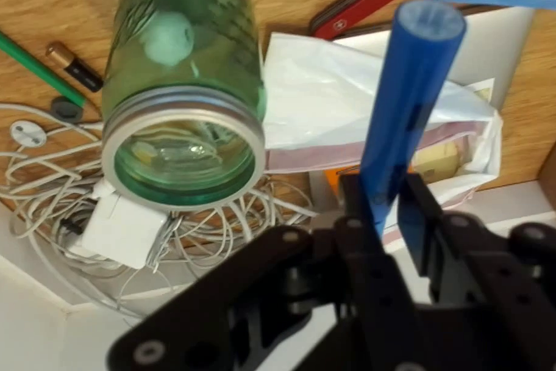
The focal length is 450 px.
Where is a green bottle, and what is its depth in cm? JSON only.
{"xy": [184, 89], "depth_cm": 21.7}
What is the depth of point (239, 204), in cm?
49.6
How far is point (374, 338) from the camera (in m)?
0.076
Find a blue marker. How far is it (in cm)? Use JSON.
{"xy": [428, 25], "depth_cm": 11.0}
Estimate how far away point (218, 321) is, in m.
0.089
